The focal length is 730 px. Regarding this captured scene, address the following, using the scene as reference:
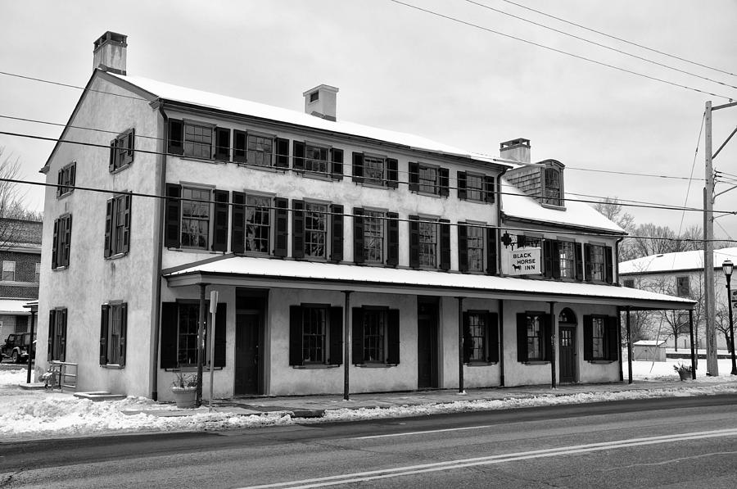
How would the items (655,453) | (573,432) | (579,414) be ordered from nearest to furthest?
(655,453)
(573,432)
(579,414)

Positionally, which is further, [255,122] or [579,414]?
[255,122]

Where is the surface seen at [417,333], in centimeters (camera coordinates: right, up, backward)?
(163, -299, -2450)

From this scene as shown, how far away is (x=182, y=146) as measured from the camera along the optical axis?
20.5 m

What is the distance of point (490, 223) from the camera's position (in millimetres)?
27500

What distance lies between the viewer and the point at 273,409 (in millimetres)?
17312

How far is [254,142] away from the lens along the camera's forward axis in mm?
22000

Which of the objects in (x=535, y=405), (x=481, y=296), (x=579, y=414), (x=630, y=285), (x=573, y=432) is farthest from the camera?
(x=630, y=285)

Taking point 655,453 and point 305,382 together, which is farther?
point 305,382

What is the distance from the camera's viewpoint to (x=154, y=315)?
63.5 ft

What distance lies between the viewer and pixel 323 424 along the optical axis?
15148mm

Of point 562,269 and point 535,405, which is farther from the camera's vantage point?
point 562,269

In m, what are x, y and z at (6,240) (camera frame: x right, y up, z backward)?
(-22.48, 0.25, -45.47)

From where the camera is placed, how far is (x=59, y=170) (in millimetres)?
27906

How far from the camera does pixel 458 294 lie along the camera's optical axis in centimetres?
2297

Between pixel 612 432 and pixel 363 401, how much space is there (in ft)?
27.7

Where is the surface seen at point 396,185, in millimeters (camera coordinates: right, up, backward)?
(968, 2019, -25047)

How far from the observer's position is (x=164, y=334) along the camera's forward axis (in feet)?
63.4

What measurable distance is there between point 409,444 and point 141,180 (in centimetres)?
1277

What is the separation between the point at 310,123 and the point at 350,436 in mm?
13640

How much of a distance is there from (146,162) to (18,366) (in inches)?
850

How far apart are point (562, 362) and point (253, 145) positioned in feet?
49.4

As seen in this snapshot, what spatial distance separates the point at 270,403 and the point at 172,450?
789 centimetres
